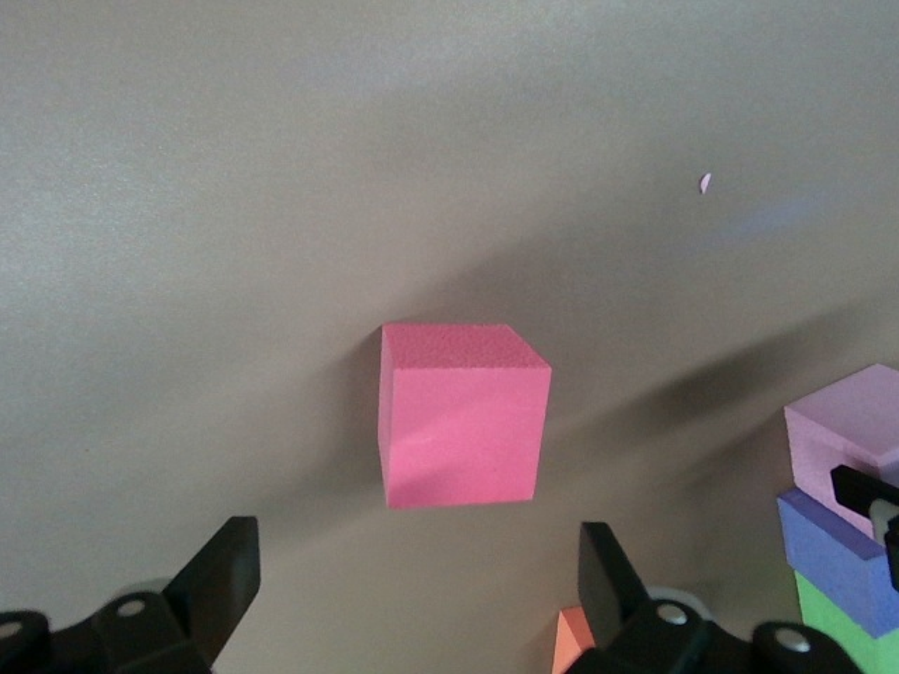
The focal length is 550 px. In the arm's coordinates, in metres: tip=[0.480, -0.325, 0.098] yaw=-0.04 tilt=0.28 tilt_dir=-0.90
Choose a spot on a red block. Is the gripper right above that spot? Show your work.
Red block: pixel (462, 428)
Where the gripper would land: (403, 470)
Error right in the picture ~ 0.023 m
Error up in the picture ~ 0.015 m
Picture right, in the arm's axes = (cos(yaw), sin(yaw)) = (cos(-0.04), sin(-0.04)) = (0.999, -0.040)
Picture up, in the arm's axes = (-sin(yaw), cos(yaw)) = (0.040, 0.999)
Move = error right * picture right + error up * picture up = 0.023 * (0.999, -0.040) + 0.015 * (0.040, 0.999) = (0.024, 0.014) m
New position = tip + move = (0.480, -0.325) + (0.024, 0.014) = (0.504, -0.311) m
Length of the move = sqrt(0.024**2 + 0.014**2) = 0.028 m
Lined up (within 0.02 m)? 0.028 >= 0.02, so no
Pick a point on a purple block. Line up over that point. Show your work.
Purple block: pixel (836, 555)
Where the gripper would land: (403, 470)
Error right in the picture ~ 0.243 m
Error up in the picture ~ -0.103 m
Picture right, in the arm's axes = (cos(yaw), sin(yaw)) = (cos(-0.04), sin(-0.04)) = (0.999, -0.040)
Picture up, in the arm's axes = (-sin(yaw), cos(yaw)) = (0.040, 0.999)
Move = error right * picture right + error up * picture up = 0.243 * (0.999, -0.040) + (-0.103) * (0.040, 0.999) = (0.239, -0.113) m
New position = tip + move = (0.480, -0.325) + (0.239, -0.113) = (0.719, -0.438) m
Length of the move = sqrt(0.239**2 + (-0.113)**2) = 0.264 m
Lined up before moving (within 0.02 m)? 0.264 >= 0.02, so no
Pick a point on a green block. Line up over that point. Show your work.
Green block: pixel (844, 619)
Where the gripper would land: (403, 470)
Error right in the picture ~ 0.268 m
Error up in the picture ~ -0.159 m
Picture right, in the arm's axes = (cos(yaw), sin(yaw)) = (cos(-0.04), sin(-0.04)) = (0.999, -0.040)
Picture up, in the arm's axes = (-sin(yaw), cos(yaw)) = (0.040, 0.999)
Move = error right * picture right + error up * picture up = 0.268 * (0.999, -0.040) + (-0.159) * (0.040, 0.999) = (0.261, -0.170) m
New position = tip + move = (0.480, -0.325) + (0.261, -0.170) = (0.741, -0.495) m
Length of the move = sqrt(0.261**2 + (-0.170)**2) = 0.311 m
Lined up before moving (within 0.02 m)? 0.311 >= 0.02, so no
